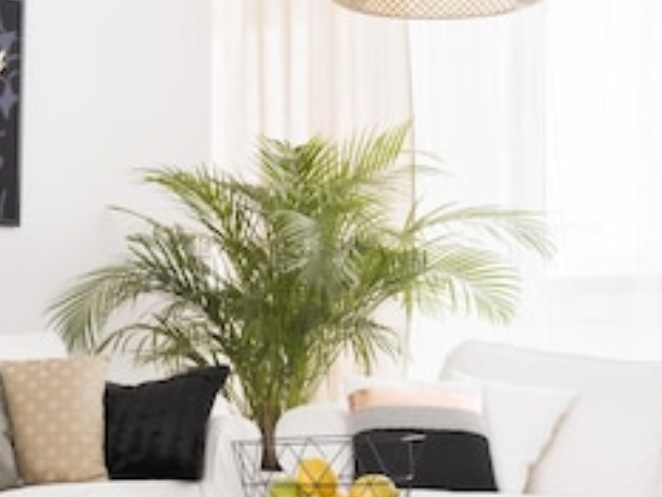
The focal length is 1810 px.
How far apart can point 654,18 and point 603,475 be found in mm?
1933

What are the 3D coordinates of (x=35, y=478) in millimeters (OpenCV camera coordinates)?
(-769, 598, 4656)

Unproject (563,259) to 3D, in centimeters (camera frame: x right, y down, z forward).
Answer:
(80, 4, 630)

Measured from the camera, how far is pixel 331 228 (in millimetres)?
5620

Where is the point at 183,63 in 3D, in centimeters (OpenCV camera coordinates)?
(-54, -68, 670)

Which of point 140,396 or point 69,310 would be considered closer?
point 140,396

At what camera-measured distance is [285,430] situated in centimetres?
488

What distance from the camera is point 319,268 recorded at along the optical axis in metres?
5.52

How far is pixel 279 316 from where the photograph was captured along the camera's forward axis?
5675 millimetres

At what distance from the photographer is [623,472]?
16.1ft

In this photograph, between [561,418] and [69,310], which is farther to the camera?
[69,310]

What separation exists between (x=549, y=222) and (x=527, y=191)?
0.49 ft

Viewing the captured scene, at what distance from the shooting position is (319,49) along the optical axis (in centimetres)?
664

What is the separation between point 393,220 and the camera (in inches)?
249

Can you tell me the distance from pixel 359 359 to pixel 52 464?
155 centimetres

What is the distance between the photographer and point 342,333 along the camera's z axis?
5765 mm

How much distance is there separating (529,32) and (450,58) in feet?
1.09

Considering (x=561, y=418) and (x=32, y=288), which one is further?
(x=32, y=288)

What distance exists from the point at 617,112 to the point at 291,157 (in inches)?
45.9

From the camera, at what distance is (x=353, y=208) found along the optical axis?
5805mm

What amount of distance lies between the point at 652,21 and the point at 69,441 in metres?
2.65
